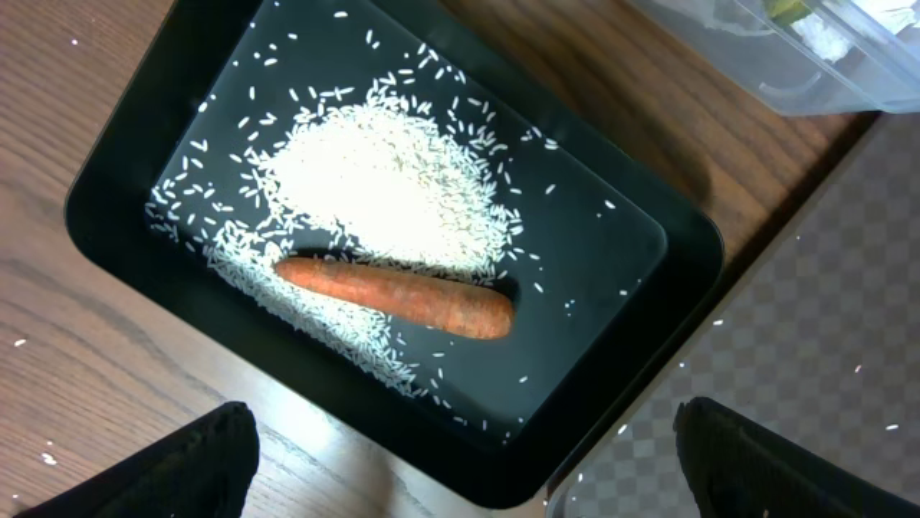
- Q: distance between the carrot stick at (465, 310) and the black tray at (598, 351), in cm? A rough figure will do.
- The straight-line distance between the carrot stick at (465, 310) and the black tray at (598, 351) is 8 cm.
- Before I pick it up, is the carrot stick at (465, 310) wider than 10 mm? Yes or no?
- yes
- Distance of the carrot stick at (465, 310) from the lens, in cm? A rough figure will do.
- In camera coordinates, the carrot stick at (465, 310) has a depth of 24 cm.
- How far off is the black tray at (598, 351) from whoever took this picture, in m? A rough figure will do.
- From where the picture was taken, the black tray at (598, 351) is about 0.27 m away.
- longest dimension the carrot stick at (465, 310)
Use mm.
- At full length, the carrot stick at (465, 310) measures close to 128 mm.
